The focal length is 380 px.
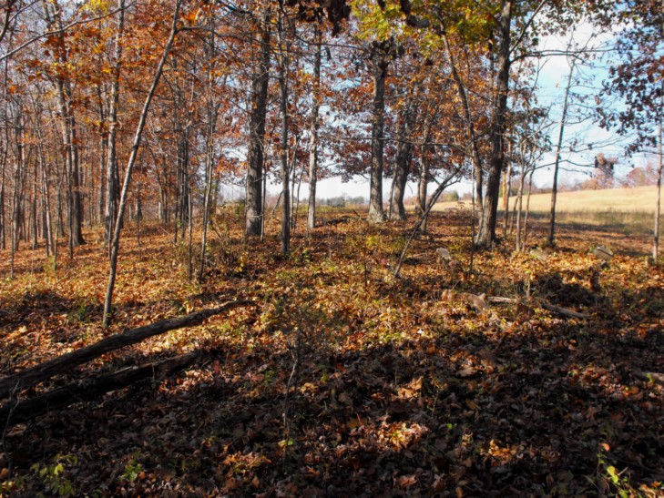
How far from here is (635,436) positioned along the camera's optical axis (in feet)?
12.6

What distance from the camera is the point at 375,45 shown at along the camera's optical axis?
3835 millimetres

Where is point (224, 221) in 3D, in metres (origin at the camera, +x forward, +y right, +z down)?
(10.19, -2.86, -0.73)

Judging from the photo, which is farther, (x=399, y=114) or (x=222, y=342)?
(x=399, y=114)

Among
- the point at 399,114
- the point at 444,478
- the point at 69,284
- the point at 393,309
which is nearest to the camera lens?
the point at 444,478

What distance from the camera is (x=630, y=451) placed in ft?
12.0

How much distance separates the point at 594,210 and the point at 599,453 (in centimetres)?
3316

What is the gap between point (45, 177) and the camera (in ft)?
38.9

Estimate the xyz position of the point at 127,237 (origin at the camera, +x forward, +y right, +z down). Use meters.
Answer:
(17.26, -9.25, -0.53)

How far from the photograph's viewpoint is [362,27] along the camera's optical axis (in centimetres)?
949

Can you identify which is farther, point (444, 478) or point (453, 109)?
point (453, 109)

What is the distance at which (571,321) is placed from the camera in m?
6.07

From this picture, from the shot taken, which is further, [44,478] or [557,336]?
[557,336]

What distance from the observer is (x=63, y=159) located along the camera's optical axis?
11705mm

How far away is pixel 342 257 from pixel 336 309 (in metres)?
3.29

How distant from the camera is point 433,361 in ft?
17.8

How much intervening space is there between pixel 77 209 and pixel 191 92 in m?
10.2

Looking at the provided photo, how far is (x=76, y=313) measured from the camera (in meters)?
7.83

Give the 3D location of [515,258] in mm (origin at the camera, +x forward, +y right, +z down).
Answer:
(9754, 4696, 234)

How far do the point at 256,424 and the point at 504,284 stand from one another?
5.15m

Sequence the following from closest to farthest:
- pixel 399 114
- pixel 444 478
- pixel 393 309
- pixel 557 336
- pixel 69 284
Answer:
1. pixel 444 478
2. pixel 557 336
3. pixel 393 309
4. pixel 69 284
5. pixel 399 114

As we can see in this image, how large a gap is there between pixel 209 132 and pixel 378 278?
199 inches

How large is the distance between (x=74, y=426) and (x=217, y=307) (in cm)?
309
